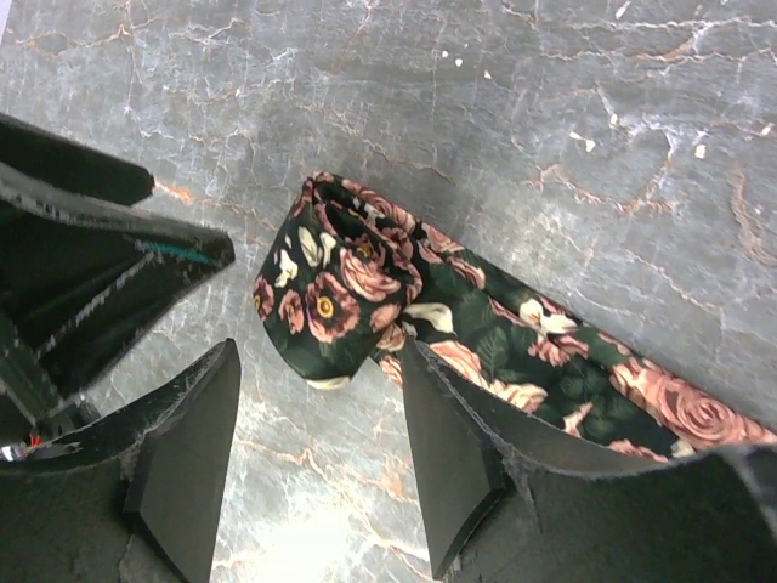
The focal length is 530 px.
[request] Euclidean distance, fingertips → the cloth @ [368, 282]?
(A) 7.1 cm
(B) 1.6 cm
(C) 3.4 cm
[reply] (C) 3.4 cm
